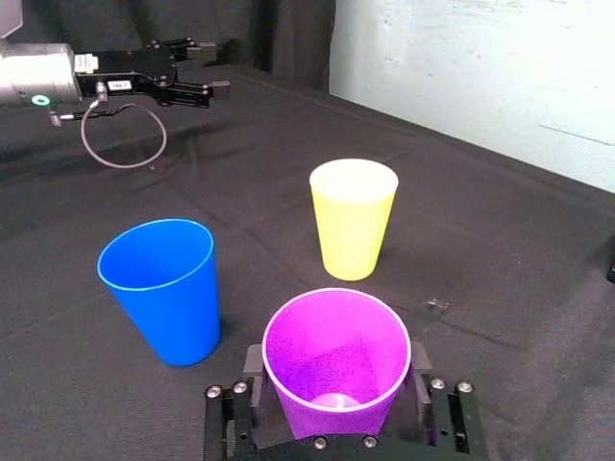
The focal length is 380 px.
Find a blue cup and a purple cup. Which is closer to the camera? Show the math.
Blue cup: at (157, 268), depth: about 25.3 cm
Purple cup: at (336, 345), depth: about 20.5 cm
Compare the depths: 20.5 < 25.3
Closer to the camera: purple cup
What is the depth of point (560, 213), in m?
0.375
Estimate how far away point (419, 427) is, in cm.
21.3
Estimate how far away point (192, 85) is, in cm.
39.4
